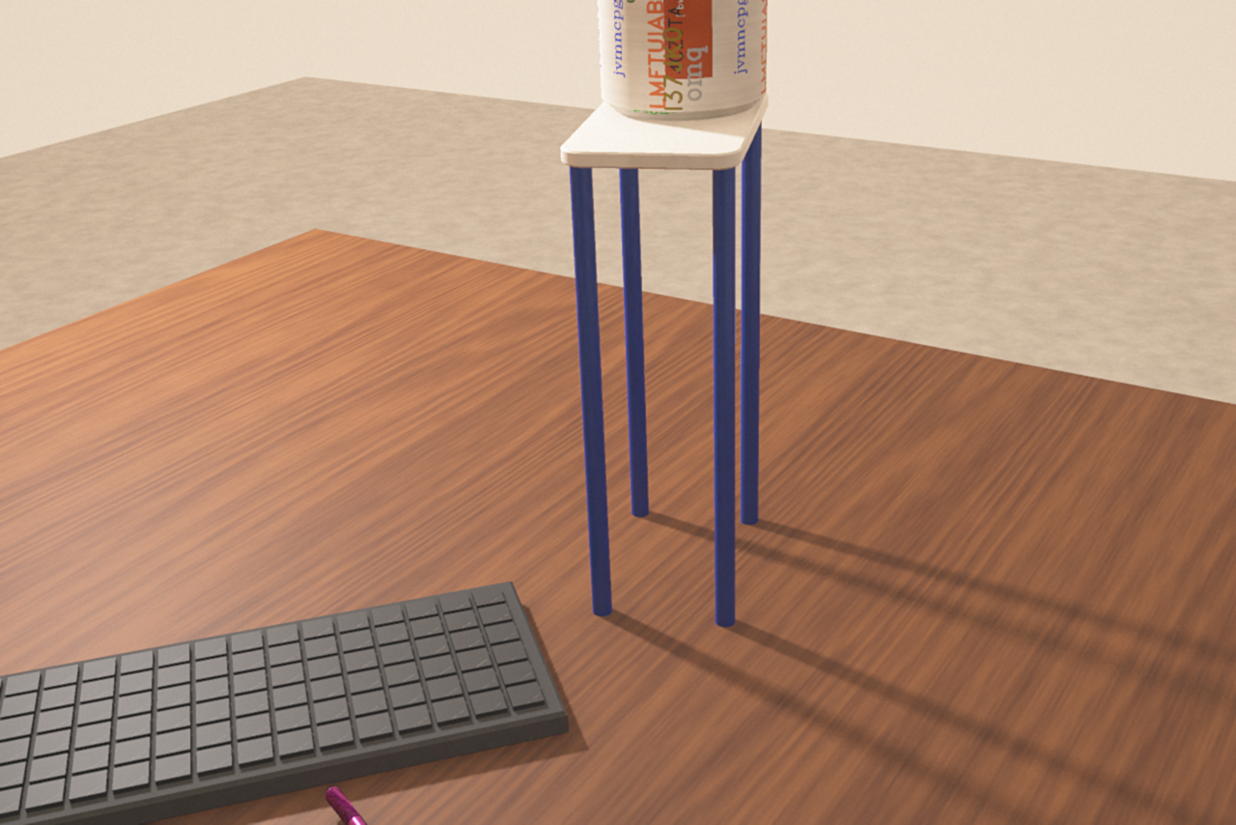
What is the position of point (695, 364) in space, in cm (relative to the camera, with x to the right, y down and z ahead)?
(6.3, -3.9, 109.1)

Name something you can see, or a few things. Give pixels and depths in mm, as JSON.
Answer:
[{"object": "keyboard", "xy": [272, 710], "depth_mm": 681}]

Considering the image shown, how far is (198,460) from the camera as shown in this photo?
969mm

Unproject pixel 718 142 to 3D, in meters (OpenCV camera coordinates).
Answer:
(0.049, -0.130, 0.653)

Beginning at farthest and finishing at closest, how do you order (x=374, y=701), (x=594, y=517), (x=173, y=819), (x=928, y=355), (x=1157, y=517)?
1. (x=928, y=355)
2. (x=1157, y=517)
3. (x=594, y=517)
4. (x=374, y=701)
5. (x=173, y=819)

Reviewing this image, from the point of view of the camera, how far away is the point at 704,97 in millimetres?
685

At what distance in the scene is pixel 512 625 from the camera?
736 millimetres

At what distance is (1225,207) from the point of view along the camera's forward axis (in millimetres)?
4089

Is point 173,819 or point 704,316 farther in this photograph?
point 704,316

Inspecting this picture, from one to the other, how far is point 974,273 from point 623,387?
278.1cm

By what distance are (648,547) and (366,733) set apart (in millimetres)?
240

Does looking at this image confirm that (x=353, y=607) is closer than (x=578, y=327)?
No

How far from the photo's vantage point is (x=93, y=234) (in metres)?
4.261

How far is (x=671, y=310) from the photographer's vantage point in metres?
1.202

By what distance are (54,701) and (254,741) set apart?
11.7cm

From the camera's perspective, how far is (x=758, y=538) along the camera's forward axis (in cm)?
84.3

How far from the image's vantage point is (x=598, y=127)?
69.0cm

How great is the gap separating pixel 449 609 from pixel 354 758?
124 mm
